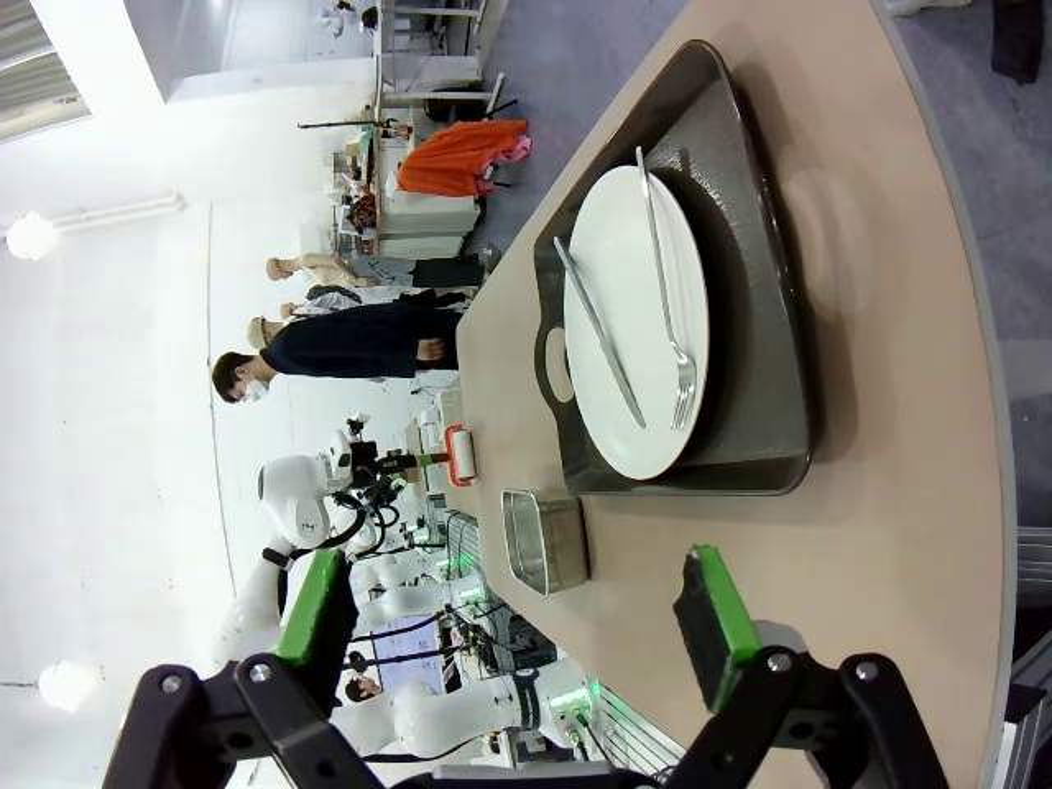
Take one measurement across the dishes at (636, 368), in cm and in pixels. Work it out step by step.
Actual size: about 25.4 cm
Endpoints: (636, 168), (636, 477)
Size in the image = 477 - 168 = 309 px
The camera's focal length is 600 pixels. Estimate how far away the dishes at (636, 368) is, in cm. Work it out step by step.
Depth = focal length * actual size / size in the image = 600 * 25.4 / 309 = 49.3 cm
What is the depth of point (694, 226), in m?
0.409
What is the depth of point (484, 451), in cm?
117.6
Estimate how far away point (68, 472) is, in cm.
364.6
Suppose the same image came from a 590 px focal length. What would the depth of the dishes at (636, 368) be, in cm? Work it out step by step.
Depth = focal length * actual size / size in the image = 590 * 25.4 / 309 = 48.5 cm
